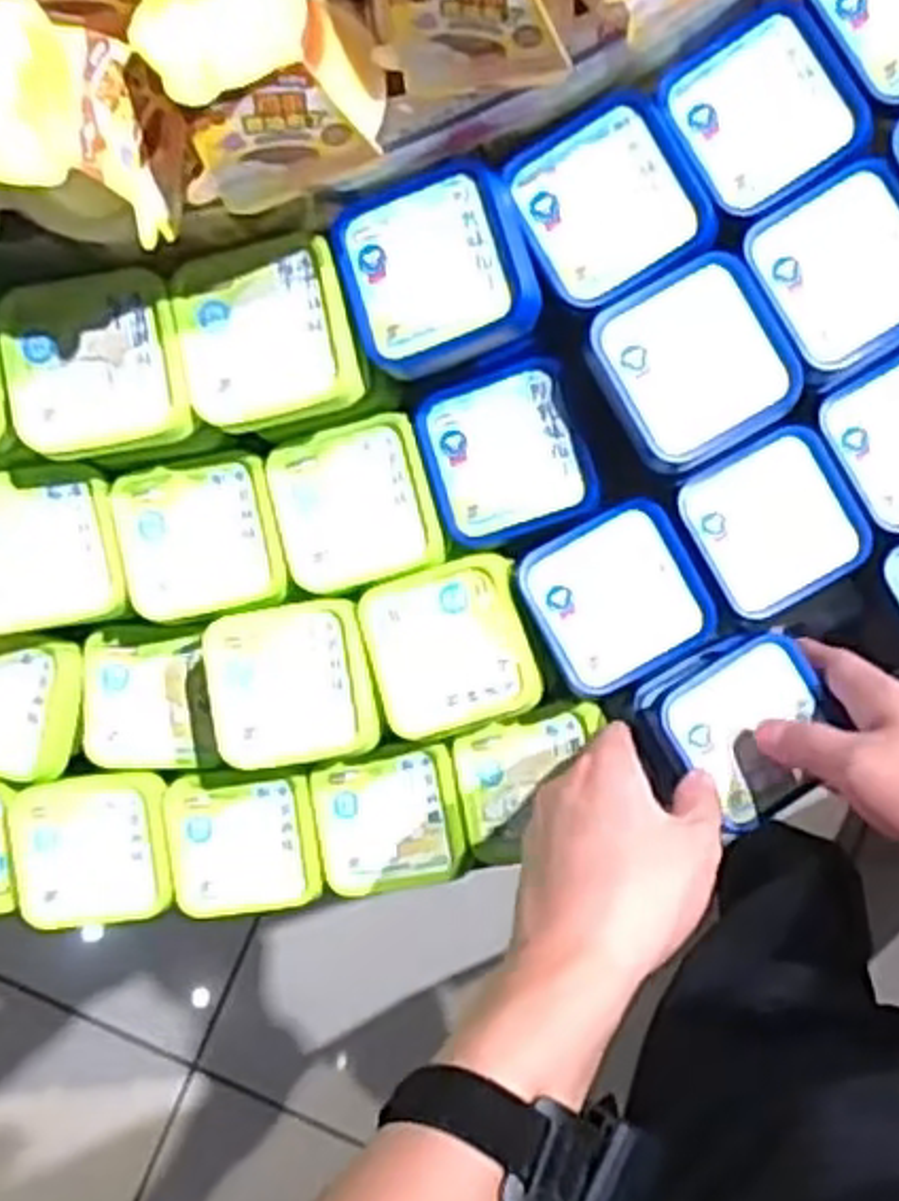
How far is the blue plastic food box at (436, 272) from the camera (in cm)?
49.9
